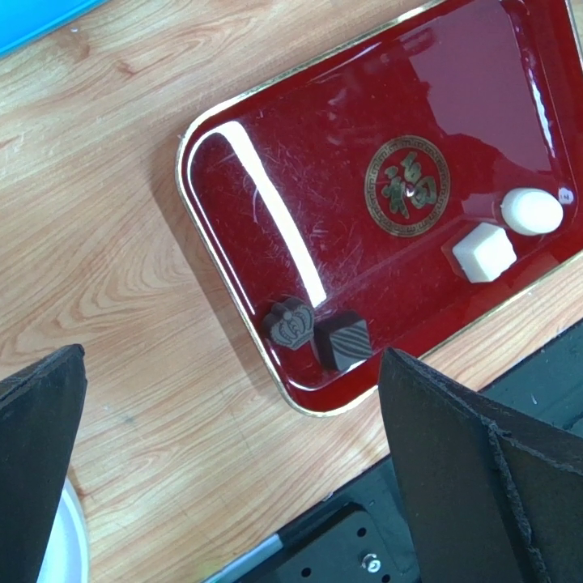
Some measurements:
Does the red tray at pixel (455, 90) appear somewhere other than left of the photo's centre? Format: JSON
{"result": "yes"}

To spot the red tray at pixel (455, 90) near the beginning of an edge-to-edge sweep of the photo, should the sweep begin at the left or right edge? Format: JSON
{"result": "right"}

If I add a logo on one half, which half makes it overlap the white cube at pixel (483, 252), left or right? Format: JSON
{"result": "right"}

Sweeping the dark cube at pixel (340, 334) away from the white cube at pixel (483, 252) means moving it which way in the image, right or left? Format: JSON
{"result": "left"}

